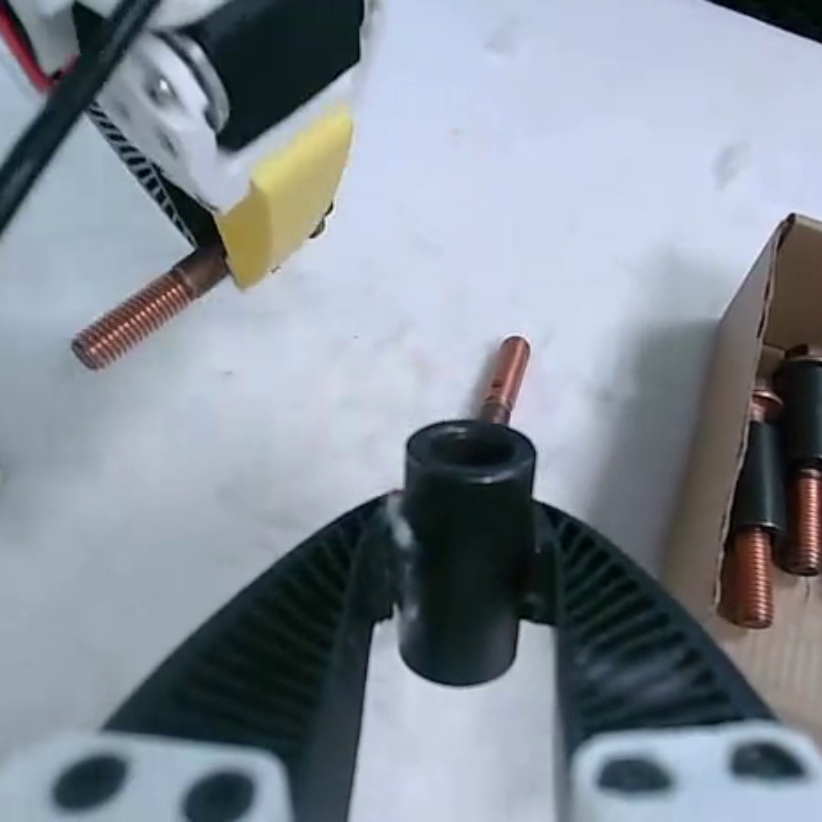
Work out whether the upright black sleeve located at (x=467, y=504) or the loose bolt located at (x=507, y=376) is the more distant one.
loose bolt
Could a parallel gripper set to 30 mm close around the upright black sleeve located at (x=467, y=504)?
yes
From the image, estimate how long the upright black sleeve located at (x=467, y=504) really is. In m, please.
0.040
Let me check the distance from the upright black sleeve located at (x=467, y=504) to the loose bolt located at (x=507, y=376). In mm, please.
133
